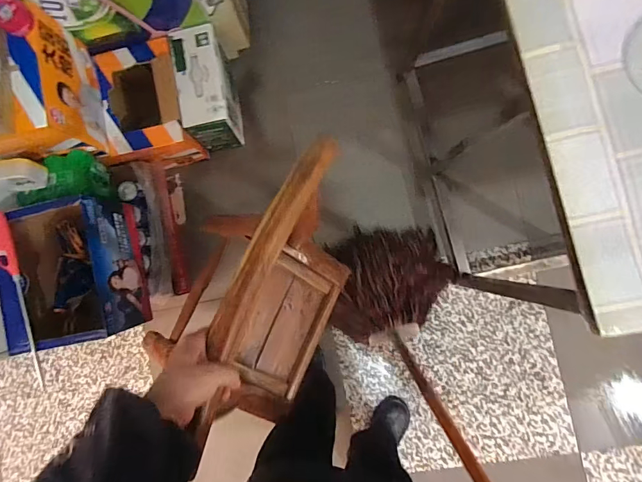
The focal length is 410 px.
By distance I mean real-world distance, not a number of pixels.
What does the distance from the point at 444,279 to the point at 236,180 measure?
680mm

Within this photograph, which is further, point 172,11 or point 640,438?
point 640,438

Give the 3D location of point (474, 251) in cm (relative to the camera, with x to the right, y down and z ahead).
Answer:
(42.7, 2.9, 122.6)

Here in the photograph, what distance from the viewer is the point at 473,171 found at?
1223 millimetres

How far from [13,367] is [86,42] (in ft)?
3.438

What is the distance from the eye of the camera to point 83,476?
11.93 inches

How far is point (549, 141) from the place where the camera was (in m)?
0.592

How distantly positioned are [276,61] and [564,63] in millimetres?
889

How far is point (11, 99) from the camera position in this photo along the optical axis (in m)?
0.753

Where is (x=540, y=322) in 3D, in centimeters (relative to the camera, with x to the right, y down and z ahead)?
(59.5, 22.5, 121.8)

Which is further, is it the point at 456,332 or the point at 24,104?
the point at 456,332

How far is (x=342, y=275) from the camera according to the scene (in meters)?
0.954

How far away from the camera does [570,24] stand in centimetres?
59.7

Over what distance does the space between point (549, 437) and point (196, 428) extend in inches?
45.08

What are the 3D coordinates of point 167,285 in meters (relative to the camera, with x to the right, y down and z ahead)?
(-0.428, 0.125, 1.072)

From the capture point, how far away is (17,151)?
84.3 centimetres

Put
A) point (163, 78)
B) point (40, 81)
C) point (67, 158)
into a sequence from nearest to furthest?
1. point (40, 81)
2. point (67, 158)
3. point (163, 78)

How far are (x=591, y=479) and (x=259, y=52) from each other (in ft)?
4.996

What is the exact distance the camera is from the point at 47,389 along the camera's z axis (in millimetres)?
1215

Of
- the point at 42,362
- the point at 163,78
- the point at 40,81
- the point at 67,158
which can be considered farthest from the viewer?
the point at 42,362

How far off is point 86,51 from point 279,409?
99.1cm

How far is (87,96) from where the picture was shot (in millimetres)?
949

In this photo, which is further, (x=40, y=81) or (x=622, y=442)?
(x=622, y=442)
